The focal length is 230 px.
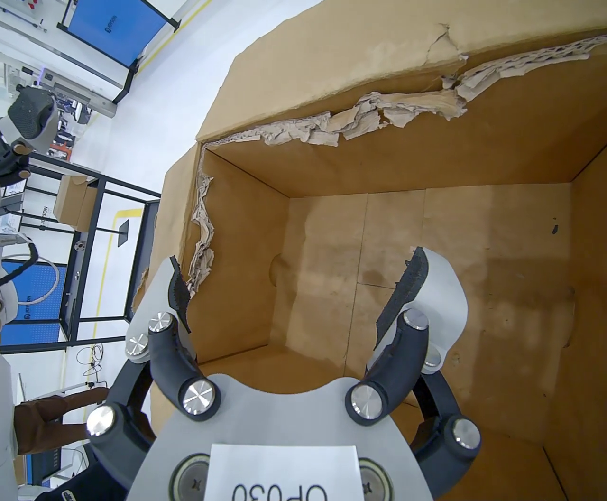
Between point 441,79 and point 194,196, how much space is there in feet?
0.70

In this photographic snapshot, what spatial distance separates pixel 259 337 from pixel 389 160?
26.7cm

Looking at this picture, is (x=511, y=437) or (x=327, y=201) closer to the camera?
(x=511, y=437)

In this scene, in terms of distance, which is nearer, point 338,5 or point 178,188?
point 338,5

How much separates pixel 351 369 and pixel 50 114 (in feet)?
1.20

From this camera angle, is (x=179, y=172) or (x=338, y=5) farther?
(x=179, y=172)

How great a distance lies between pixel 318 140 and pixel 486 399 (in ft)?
0.85

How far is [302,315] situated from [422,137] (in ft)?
0.79

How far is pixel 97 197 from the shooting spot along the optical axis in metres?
1.01

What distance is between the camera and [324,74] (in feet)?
0.46

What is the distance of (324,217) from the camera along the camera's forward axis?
0.996ft

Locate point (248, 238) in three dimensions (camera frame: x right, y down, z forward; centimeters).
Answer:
(-4.9, -0.9, 28.5)

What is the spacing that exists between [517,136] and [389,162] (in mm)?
87

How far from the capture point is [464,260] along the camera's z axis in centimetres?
20.3

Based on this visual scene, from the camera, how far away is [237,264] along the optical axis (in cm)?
27.5

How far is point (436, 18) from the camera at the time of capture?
0.335 ft

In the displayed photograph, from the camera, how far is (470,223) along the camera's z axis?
204 millimetres

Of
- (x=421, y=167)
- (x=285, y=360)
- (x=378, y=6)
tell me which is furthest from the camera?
(x=285, y=360)

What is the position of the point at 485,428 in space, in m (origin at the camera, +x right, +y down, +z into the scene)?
(0.174, 0.157, 0.175)

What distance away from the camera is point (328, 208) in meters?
0.30

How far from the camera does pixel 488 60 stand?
0.09 m

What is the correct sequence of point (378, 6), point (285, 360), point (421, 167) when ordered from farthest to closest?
point (285, 360)
point (421, 167)
point (378, 6)

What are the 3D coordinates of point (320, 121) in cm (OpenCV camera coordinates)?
(2.2, -8.5, 15.1)
